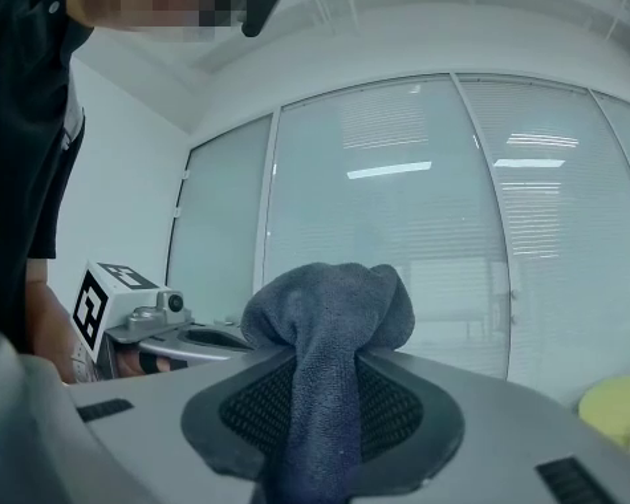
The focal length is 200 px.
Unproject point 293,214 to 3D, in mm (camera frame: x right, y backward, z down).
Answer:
(-105, -975, -186)

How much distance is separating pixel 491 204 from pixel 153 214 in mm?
2025

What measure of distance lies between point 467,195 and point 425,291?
42.7 centimetres

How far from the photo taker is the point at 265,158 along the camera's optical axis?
1.092 metres

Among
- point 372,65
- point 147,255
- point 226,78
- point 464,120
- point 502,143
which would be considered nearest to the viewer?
point 502,143

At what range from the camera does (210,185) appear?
4.220 feet

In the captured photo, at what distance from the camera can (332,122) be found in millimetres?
979

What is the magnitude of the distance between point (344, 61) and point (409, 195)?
42.56 inches

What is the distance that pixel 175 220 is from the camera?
1.410 metres

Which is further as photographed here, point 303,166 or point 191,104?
point 191,104

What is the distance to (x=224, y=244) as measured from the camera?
112.8 centimetres

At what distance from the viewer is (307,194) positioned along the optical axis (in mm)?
965

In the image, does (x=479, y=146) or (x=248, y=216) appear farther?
(x=248, y=216)

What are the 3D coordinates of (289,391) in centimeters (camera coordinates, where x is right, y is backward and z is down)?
(-1.4, -9.5, 7.4)

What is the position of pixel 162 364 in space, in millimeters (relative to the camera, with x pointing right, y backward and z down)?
(-119, -125, 88)

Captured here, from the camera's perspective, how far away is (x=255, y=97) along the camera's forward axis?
127.1cm

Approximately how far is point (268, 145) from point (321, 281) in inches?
48.48

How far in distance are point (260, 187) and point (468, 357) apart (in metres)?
1.264

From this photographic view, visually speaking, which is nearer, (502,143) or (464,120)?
(502,143)

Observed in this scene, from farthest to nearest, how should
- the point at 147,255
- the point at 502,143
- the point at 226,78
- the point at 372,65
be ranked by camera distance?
the point at 226,78
the point at 147,255
the point at 372,65
the point at 502,143

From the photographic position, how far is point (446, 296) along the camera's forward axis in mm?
665

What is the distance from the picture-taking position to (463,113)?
0.701 m

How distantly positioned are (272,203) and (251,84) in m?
1.222
